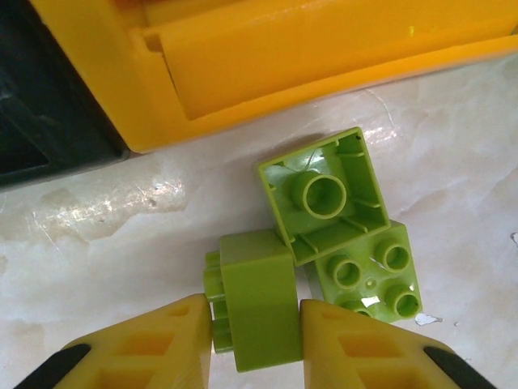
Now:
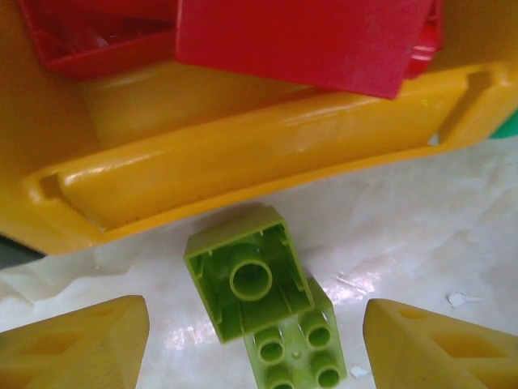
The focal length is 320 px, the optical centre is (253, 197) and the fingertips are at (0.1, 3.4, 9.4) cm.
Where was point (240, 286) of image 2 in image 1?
[311, 205]
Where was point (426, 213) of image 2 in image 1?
[487, 144]
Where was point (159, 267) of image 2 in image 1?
[218, 203]
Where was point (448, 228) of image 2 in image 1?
[510, 160]
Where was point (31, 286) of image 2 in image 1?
[87, 223]
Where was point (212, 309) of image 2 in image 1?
[285, 227]
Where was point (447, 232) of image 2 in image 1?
[508, 165]
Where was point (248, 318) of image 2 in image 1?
[321, 239]
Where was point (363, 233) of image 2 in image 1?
[423, 166]
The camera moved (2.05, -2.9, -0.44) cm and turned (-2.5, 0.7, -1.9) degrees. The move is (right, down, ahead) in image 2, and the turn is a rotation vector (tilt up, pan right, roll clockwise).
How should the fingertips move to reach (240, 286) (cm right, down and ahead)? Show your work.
Match in image 1: (311, 205)
Lens distortion: small
Corrected for the turn = (311, 205) rotated by (2.5, -0.7, 1.9) degrees = (307, 193)
Shift in y = 193 - 286 = -93 px
Pixels from centre = 193 - 197 = -4 px
Depth = (focal length · move down - pixels from centre · move ahead) / shift = (320 · (-2.9) - (-4) · (-0.44)) / (-93) = (-928 - 1.76) / (-93) = -929.76 / (-93) = 10.0 cm
Right of the camera = (x - centre x) · depth / focal length = (240 - 253) · 10.0 / 320 = -0.4 cm
Down from the camera = (y - centre y) · depth / focal length = (286 - 197) · 10.0 / 320 = 2.8 cm
From the fingertips = (right, down, depth) - fingertips = (-0.4, 2.8, 10.0) - (0.1, 3.4, 9.4) = (-0.5, -0.6, 0.6) cm
Would closing now pinch that exact spot? maybe
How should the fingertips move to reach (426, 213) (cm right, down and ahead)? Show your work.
Match in image 1: (487, 144)
Lens distortion: small
Corrected for the turn = (487, 144) rotated by (2.5, -0.7, 1.9) degrees = (485, 138)
Shift in y = 138 - 213 = -75 px
Pixels from centre = 138 - 197 = -59 px
Depth = (focal length · move down - pixels from centre · move ahead) / shift = (320 · (-2.9) - (-59) · (-0.44)) / (-75) = (-928 - 25.96) / (-75) = -953.96 / (-75) = 12.7 cm
Right of the camera = (x - centre x) · depth / focal length = (426 - 253) · 12.7 / 320 = 6.9 cm
Down from the camera = (y - centre y) · depth / focal length = (213 - 197) · 12.7 / 320 = 0.6 cm
From the fingertips = (right, down, depth) - fingertips = (6.9, 0.6, 12.7) - (0.1, 3.4, 9.4) = (6.8, -2.8, 3.3) cm
Would closing now pinch that exact spot? no
